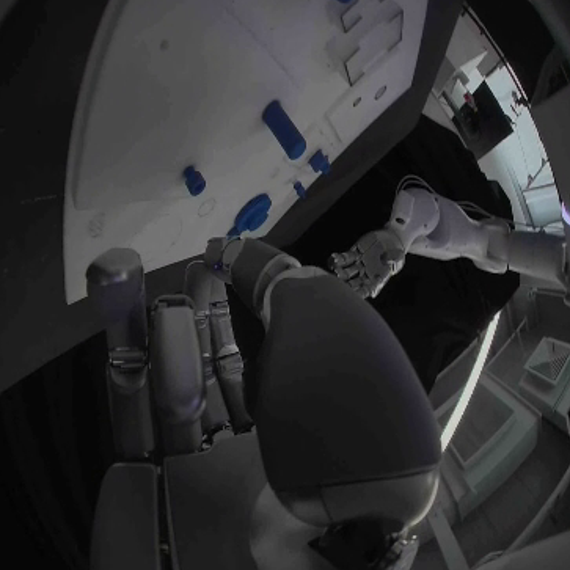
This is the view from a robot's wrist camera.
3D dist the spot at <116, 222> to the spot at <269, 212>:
27.0 centimetres
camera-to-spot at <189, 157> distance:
12.3 centimetres
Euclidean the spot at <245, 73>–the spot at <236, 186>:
11.3 centimetres
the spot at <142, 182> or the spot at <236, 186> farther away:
the spot at <236, 186>
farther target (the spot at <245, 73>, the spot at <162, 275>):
the spot at <162, 275>
